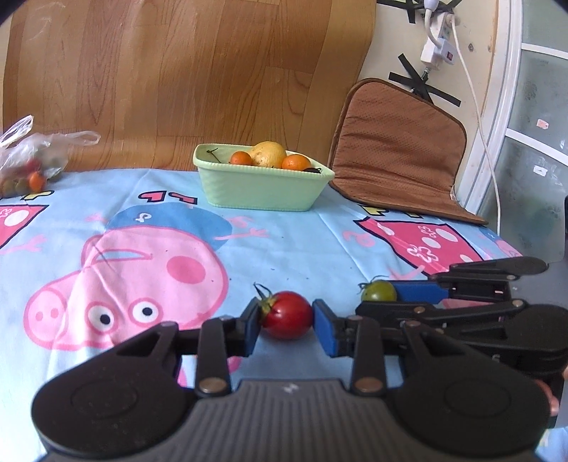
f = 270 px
the pale green bowl @ (263, 192) range from camera (cm): 28.9
the red tomato @ (288, 315) depth from viewpoint (cm): 13.7
estimated 3D distance, the brown cushion @ (398, 149) to the green tomato @ (379, 291) (cm): 44.1
